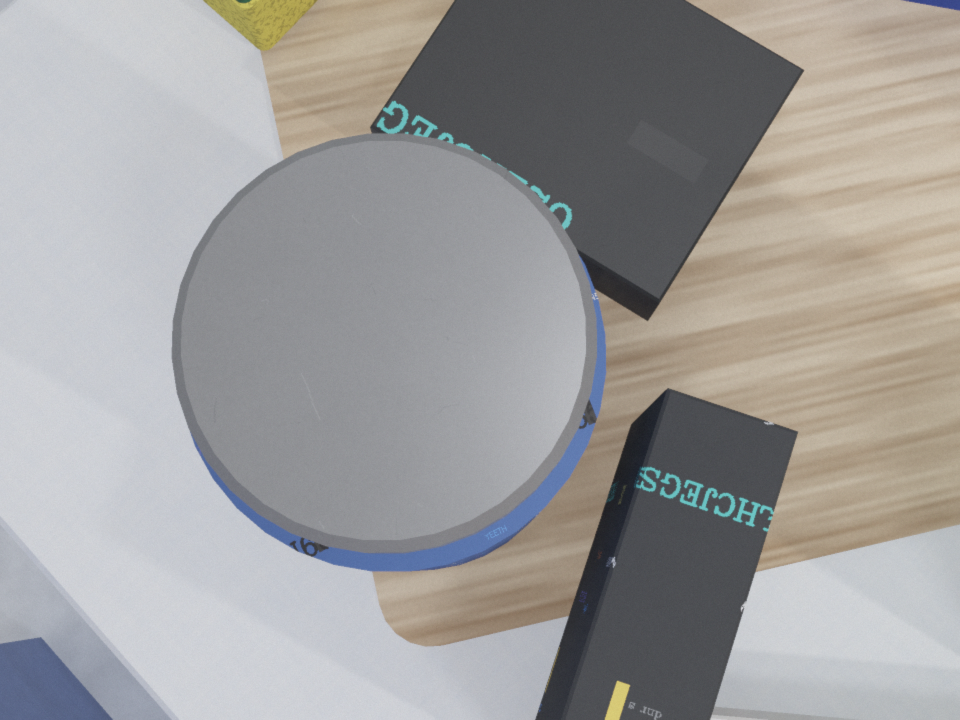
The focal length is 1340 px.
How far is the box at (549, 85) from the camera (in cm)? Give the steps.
Real size ~ 8.6 cm
Endpoints: (442, 19), (725, 195)
Apparent size = sqrt((725 - 442)**2 + (195 - 19)**2) = 333 px
Depth = focal length * real size / apparent size = 1340 * 8.6 / 333 = 34.6 cm
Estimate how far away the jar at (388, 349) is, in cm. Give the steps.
Real size ~ 7.5 cm
Endpoints: (388, 133), (388, 570)
Apparent size = 570 - 133 = 437 px
Depth = focal length * real size / apparent size = 1340 * 7.5 / 437 = 23.0 cm
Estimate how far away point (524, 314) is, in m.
0.222
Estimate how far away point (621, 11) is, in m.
0.350
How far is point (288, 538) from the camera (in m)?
0.235
